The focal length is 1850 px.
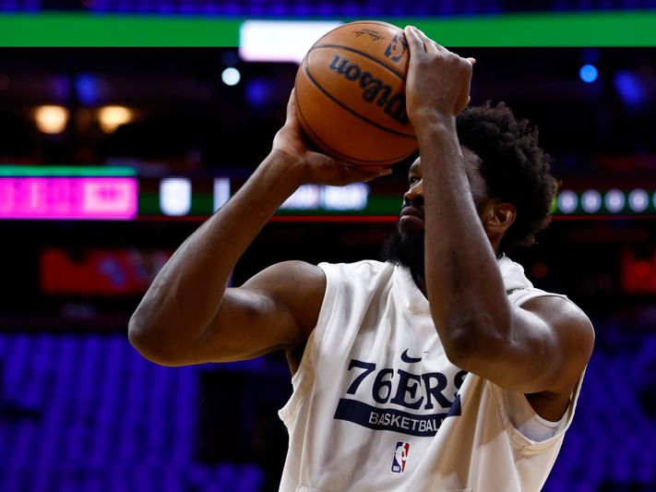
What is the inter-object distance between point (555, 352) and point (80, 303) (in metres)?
14.5

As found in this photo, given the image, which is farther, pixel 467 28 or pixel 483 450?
pixel 467 28

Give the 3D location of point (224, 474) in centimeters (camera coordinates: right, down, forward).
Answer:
(-78, 172, 1395)

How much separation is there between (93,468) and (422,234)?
34.5ft

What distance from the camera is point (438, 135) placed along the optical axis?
381 centimetres

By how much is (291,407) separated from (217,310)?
0.41 meters

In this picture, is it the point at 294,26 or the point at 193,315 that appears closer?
the point at 193,315

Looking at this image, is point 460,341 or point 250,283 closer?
point 460,341

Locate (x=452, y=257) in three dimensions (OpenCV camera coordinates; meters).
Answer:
(0.24, 0.02, 3.62)

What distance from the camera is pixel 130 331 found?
3854mm

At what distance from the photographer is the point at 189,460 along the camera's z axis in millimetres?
14460

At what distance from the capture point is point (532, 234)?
5.20m

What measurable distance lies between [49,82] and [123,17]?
3.49 metres

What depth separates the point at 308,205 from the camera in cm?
1424

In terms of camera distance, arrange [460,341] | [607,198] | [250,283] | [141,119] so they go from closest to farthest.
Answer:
[460,341]
[250,283]
[607,198]
[141,119]

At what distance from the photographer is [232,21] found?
15724 millimetres

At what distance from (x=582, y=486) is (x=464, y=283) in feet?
35.1

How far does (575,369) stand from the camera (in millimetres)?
4020

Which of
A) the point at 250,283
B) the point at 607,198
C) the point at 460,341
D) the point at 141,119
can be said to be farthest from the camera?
the point at 141,119

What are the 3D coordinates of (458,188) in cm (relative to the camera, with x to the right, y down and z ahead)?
(26, -12, 374)

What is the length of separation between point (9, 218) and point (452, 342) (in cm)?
1120

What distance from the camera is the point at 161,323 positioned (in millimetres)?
3805

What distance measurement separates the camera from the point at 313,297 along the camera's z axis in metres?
4.36
